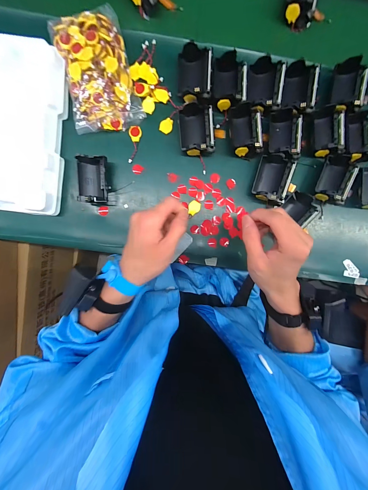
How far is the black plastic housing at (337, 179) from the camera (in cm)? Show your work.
Endpoints: (343, 154), (326, 202)
Actual size ≈ 8.7 cm
Size in pixels = √((343 − 326)² + (202 − 154)²) = 51 px
Focal length ≈ 220 px
Distance = focal length × actual size / size in pixels = 220 × 8.7 / 51 = 37.5 cm
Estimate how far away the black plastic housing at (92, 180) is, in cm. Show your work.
Endpoints: (91, 156), (95, 205)
Actual size ≈ 7.9 cm
Size in pixels = √((95 − 91)² + (205 − 156)²) = 49 px
Distance = focal length × actual size / size in pixels = 220 × 7.9 / 49 = 35.5 cm
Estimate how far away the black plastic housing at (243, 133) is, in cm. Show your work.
Endpoints: (244, 102), (247, 158)
Actual size ≈ 8.9 cm
Size in pixels = √((247 − 244)² + (158 − 102)²) = 56 px
Distance = focal length × actual size / size in pixels = 220 × 8.9 / 56 = 35.0 cm
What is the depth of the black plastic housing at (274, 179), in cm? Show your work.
Endpoints: (281, 155), (265, 202)
Actual size ≈ 8.3 cm
Size in pixels = √((281 − 265)² + (202 − 155)²) = 50 px
Distance = focal length × actual size / size in pixels = 220 × 8.3 / 50 = 36.5 cm
